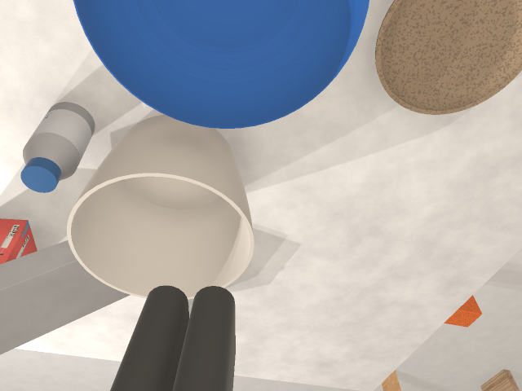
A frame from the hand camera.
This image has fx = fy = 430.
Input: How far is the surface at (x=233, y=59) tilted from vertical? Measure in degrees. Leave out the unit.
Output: 59
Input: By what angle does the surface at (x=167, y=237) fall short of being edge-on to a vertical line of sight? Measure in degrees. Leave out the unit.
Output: 10
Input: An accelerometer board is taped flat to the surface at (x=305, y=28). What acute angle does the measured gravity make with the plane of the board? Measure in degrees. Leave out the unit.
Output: 51
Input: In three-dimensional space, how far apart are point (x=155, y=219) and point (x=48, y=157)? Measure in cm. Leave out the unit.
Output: 15.9
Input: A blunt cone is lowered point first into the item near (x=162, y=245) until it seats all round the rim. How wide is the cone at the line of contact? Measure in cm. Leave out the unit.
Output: 16.2
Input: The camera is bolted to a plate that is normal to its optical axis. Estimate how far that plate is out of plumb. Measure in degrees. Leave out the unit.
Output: 50
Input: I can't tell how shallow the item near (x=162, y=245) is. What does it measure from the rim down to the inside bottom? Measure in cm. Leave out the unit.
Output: 12.1
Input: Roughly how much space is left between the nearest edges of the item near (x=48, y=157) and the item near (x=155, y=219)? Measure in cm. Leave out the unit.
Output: 1.6
